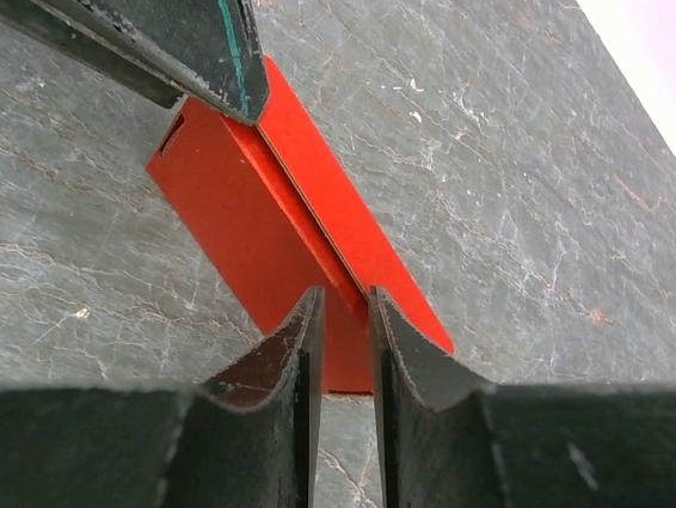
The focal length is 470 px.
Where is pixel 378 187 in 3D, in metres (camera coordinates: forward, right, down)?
(0.280, 0.024, -0.040)

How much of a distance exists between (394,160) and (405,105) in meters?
0.045

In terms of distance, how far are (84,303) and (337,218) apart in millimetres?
106

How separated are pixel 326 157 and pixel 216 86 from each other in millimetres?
43

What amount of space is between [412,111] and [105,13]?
24.1cm

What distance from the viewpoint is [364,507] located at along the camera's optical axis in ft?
0.749

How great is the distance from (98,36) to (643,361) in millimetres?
476

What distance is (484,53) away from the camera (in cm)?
37.9

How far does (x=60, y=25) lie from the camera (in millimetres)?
142

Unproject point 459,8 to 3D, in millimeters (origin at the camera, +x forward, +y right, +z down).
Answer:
(374, 100, -201)

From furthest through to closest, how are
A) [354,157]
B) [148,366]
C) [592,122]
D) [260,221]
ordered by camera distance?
1. [592,122]
2. [354,157]
3. [148,366]
4. [260,221]

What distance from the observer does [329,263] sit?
0.497 feet

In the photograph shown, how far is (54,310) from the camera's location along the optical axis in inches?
6.92

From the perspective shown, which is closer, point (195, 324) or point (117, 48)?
point (117, 48)

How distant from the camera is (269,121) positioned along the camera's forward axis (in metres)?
0.144

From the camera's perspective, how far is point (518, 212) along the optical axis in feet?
1.169

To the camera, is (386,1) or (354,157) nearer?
(354,157)

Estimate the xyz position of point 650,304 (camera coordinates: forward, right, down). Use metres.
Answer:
(0.446, 0.306, 0.049)

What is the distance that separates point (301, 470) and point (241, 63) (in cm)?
10.4

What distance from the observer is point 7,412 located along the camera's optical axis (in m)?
0.034

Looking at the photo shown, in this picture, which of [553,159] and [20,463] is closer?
[20,463]

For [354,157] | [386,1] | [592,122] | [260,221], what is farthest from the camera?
[592,122]

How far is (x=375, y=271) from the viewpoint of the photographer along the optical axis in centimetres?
15.6
